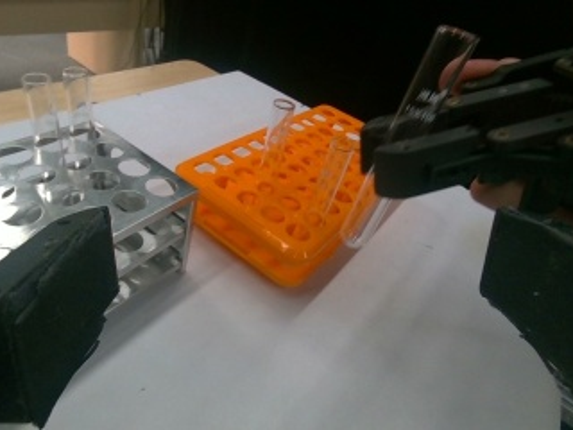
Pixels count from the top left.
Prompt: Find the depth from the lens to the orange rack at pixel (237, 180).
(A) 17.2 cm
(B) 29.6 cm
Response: B

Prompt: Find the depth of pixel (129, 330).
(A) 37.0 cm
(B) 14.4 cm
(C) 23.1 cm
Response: C

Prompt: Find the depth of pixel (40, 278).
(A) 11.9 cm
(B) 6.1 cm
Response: B

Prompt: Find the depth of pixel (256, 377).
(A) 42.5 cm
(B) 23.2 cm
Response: B

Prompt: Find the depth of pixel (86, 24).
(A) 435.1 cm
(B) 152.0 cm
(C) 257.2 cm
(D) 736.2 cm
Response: B

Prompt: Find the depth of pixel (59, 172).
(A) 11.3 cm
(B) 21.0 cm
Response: B

